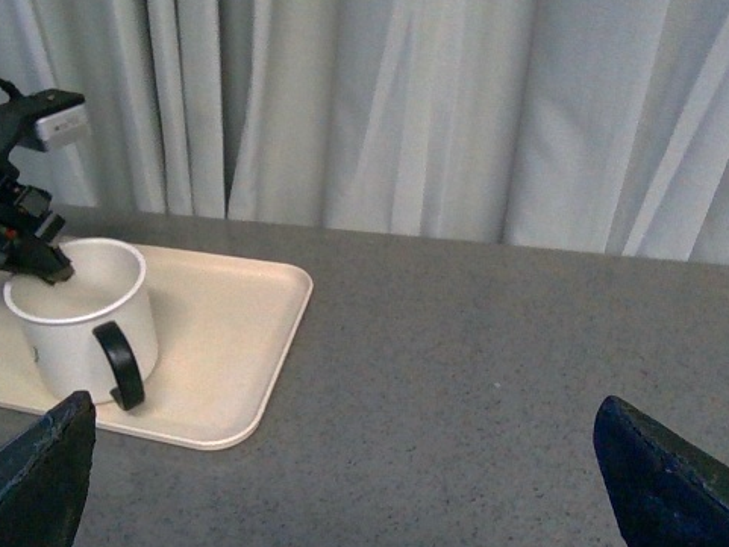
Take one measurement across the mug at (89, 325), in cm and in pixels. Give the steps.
Physical size ≈ 8.7 cm
Edges: (24, 335), (152, 316)
Apparent size = √((152 − 24)² + (335 − 316)²) = 129 px
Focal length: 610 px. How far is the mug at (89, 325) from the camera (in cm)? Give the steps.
Distance = focal length × physical size ÷ apparent size = 610 × 8.7 ÷ 129 = 41.1 cm
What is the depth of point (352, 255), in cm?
62.8
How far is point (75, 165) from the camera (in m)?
0.694
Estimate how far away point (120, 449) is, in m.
0.407
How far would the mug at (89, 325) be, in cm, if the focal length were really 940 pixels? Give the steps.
Distance = focal length × physical size ÷ apparent size = 940 × 8.7 ÷ 129 = 63.4 cm
